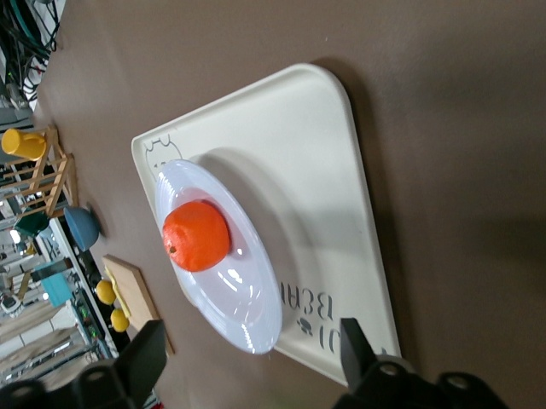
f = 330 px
For this image, is the camera closer to point (410,122) or not, when compared with point (421,301)? Yes or no?
Yes.
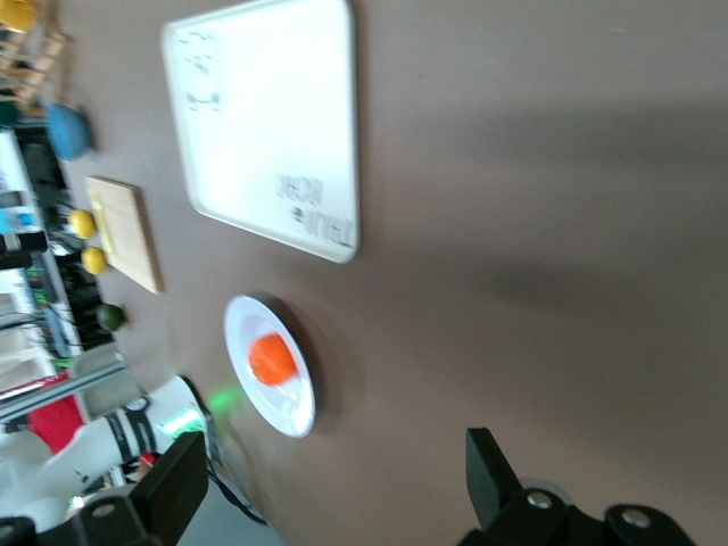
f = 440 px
For this image, is the camera closer to point (212,419) or not, when compared with point (540,224)? Yes or no?
No.
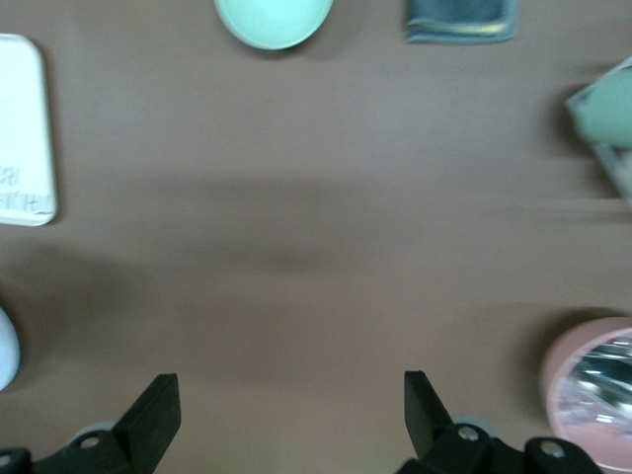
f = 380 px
For this image, is the camera closer to point (111,416) or not, when compared with point (308,201)? Yes or no?
No.
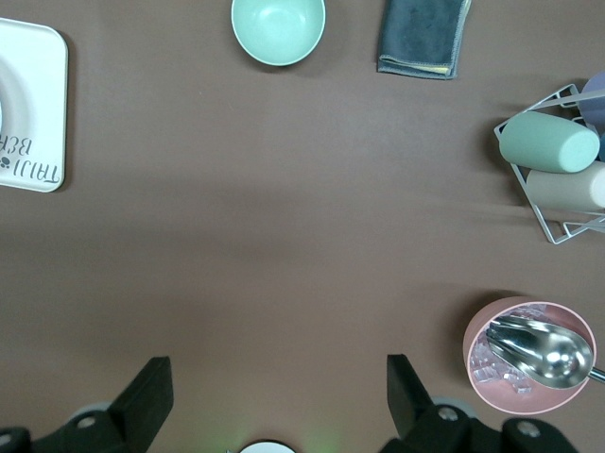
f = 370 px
For this image, is the camera closer to point (204,73) or not, when compared with point (189,421)? Yes or no?
Yes.
